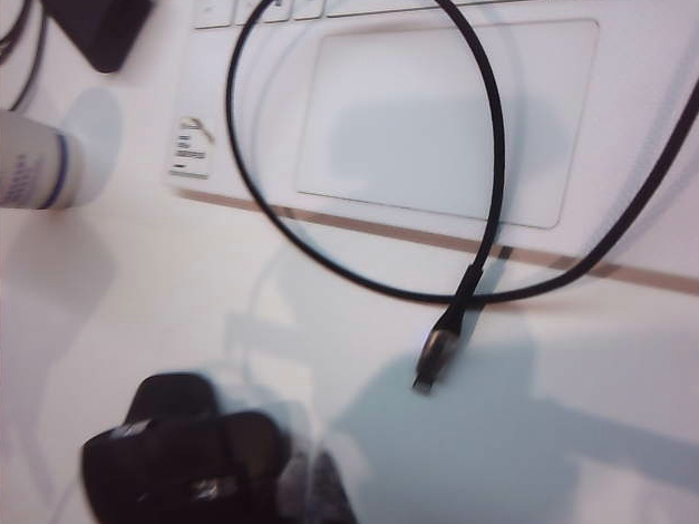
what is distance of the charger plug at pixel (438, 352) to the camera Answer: About 17.9cm
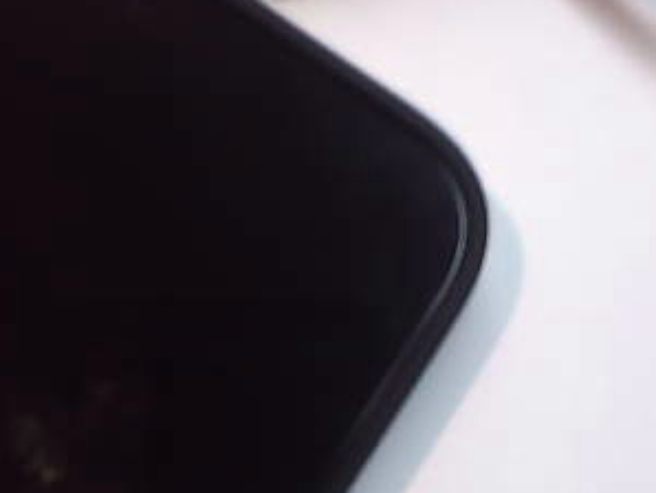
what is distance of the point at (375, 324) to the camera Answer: About 10.7cm
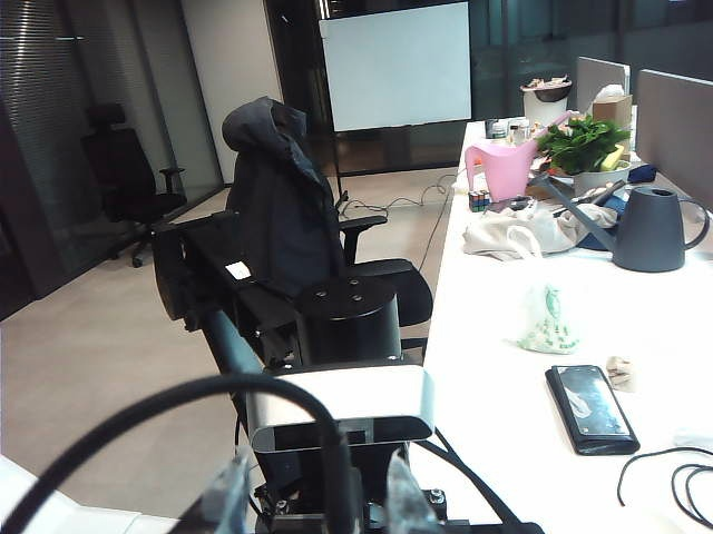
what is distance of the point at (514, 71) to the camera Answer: About 431.1cm
